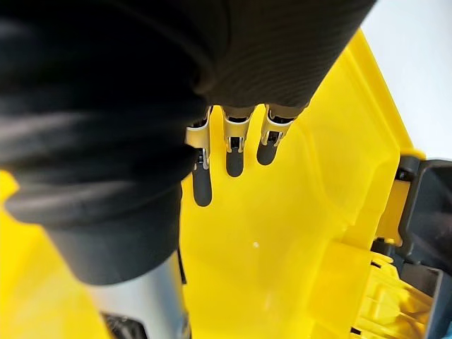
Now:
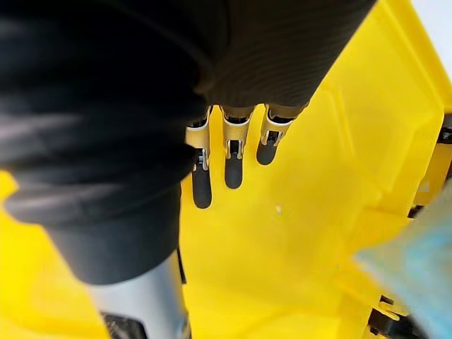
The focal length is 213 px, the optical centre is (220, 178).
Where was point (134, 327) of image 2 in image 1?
on the gripper
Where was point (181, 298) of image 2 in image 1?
on the gripper
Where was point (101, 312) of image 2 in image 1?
on the gripper
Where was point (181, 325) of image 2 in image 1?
on the gripper
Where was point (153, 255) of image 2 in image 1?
on the gripper
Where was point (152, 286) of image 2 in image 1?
on the gripper
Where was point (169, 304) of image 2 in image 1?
on the gripper
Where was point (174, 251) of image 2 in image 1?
on the gripper
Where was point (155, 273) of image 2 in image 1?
on the gripper
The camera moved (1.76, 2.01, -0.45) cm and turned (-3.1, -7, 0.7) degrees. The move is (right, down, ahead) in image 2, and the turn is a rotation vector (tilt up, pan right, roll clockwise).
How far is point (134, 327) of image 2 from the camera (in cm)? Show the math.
In image 1: it moves with the camera, so can't triangulate
Depth: about 6.3 cm
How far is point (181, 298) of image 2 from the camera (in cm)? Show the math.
In image 1: it moves with the camera, so can't triangulate
Depth: about 7.5 cm
